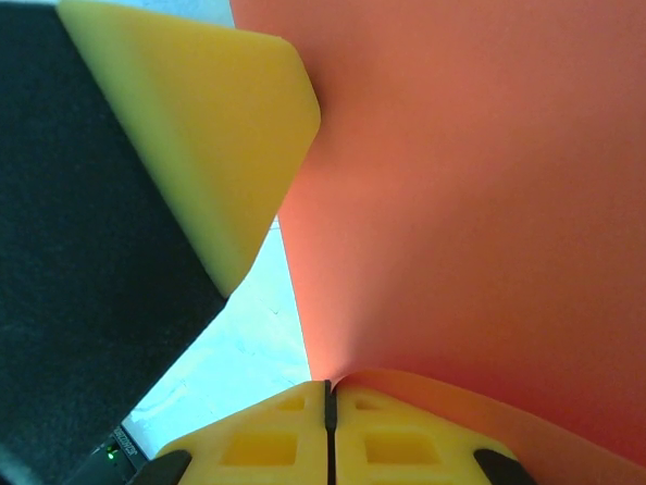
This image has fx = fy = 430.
the sheet @ 492,198 depth value (cm) = 5.9
distance camera to the surface at 272,338 (cm) = 12.4
estimated depth of the surface at 277,186 (cm) = 6.2
distance camera to the surface at 216,362 (cm) = 16.2
